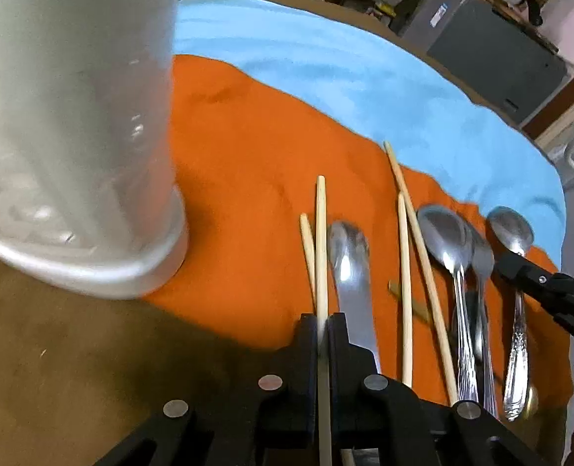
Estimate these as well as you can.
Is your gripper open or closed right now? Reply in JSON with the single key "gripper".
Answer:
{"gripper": "closed"}
i need the depth for the spot at pixel <350, 268>
Answer:
14.5 cm
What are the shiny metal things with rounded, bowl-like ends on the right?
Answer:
They look like metal spoons.
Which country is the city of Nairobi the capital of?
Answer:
Nairobi is the capital of Kenya.
Camera-wise, the surface at <329, 29> or the wooden chopstick at pixel <321, 228>, which is closer?
Answer:
the wooden chopstick at pixel <321, 228>
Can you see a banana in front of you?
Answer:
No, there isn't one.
